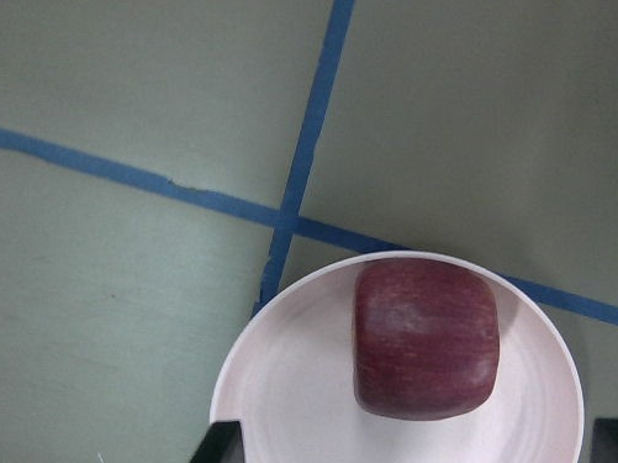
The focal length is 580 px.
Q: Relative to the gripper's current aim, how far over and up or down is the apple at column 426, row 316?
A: 8 millimeters right and 12 millimeters up
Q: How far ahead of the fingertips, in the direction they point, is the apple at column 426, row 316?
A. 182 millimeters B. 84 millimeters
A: B.
